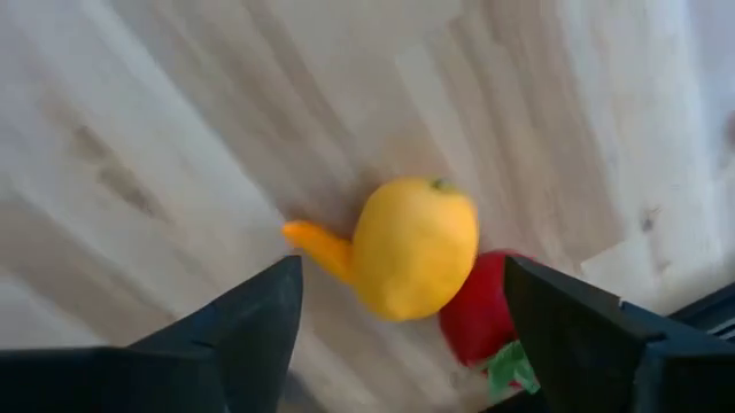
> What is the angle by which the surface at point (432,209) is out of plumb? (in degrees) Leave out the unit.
51
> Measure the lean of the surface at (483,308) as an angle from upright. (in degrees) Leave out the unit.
43
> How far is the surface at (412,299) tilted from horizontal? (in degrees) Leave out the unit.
4
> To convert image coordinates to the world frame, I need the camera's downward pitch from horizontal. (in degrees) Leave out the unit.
64
